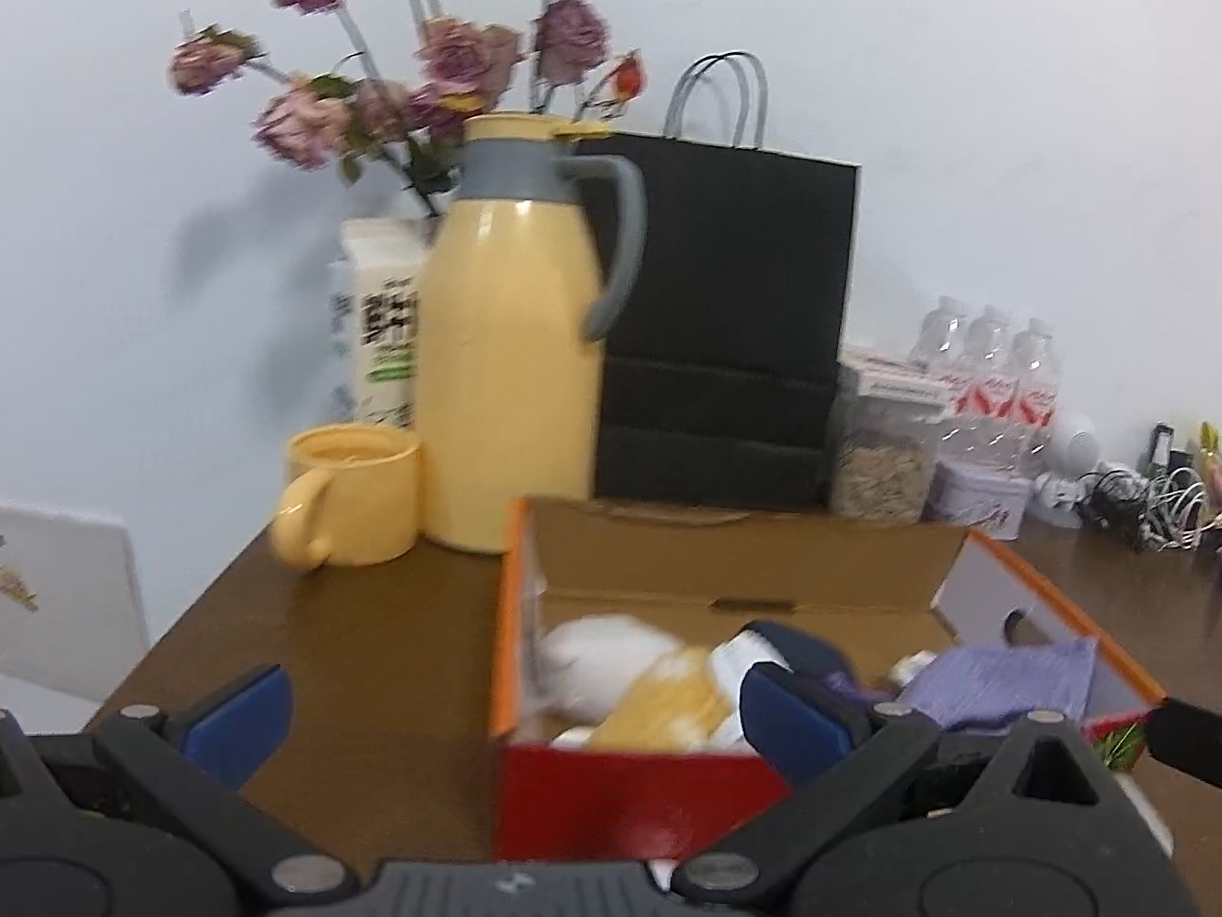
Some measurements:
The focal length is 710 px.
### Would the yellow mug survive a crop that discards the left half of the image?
no

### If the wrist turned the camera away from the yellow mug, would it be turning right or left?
right

